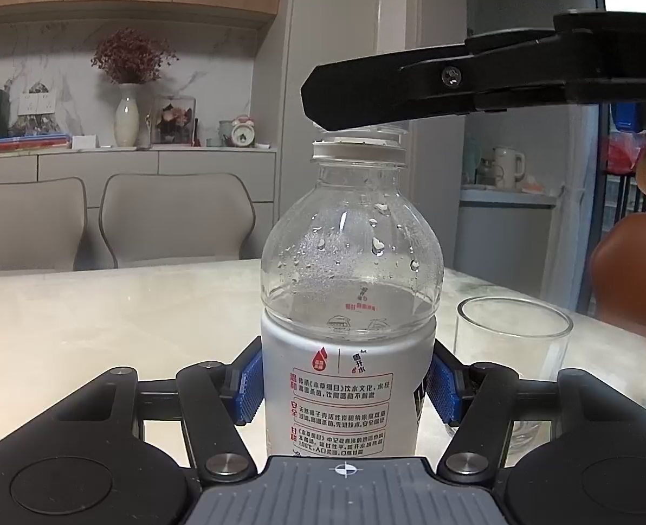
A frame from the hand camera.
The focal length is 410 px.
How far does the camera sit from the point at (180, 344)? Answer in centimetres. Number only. 35.1
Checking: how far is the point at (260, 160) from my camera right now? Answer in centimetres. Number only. 137.9
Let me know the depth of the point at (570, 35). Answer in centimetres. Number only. 6.1
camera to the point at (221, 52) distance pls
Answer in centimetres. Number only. 152.3
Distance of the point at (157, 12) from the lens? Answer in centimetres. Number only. 125.2
